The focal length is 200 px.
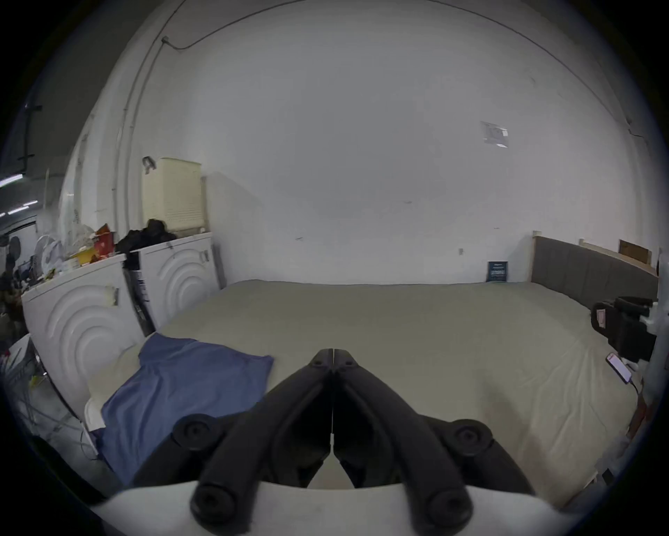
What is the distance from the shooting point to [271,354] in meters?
0.526

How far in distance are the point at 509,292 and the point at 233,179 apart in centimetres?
181.0

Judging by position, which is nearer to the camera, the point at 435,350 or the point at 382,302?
the point at 435,350

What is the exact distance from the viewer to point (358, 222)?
1.088 metres

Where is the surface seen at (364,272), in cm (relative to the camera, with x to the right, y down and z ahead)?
(17.1, 2.2, 115.2)

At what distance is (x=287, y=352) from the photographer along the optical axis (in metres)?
0.536

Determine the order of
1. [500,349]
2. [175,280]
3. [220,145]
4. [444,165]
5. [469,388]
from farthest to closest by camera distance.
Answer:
[220,145] > [444,165] > [175,280] > [500,349] > [469,388]

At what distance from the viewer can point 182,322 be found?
2.182 ft

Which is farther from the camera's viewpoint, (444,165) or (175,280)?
(444,165)

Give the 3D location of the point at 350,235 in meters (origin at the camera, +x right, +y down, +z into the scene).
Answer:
(0.085, -0.191, 1.112)

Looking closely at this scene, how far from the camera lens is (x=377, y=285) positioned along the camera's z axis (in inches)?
42.27

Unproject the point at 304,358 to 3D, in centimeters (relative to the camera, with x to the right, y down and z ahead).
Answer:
(-8.5, 24.7, 50.5)

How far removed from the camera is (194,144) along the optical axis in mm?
1079

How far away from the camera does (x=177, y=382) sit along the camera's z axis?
0.362 m

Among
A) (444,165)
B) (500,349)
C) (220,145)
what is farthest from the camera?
(220,145)

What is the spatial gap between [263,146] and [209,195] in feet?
1.749

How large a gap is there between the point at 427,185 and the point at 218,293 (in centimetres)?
133.6

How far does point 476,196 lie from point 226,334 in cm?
144.5

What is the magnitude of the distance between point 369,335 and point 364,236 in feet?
2.092

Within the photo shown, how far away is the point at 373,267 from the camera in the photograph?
1.137 m

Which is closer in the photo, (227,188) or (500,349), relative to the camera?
(500,349)

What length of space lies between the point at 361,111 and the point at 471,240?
1015 mm

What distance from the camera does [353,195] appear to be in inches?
41.46
